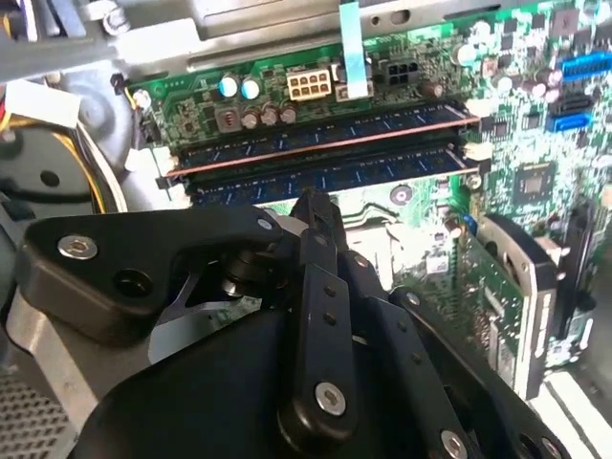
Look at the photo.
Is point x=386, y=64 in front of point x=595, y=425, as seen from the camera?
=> Yes
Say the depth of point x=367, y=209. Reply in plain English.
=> Close to 21.0 centimetres.
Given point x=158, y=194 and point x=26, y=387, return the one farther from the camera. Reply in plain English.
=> That's point x=158, y=194.
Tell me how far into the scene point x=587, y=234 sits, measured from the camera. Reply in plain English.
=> Roughly 21.6 centimetres from the viewpoint.
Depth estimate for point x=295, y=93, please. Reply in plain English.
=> 17.0 centimetres from the camera.
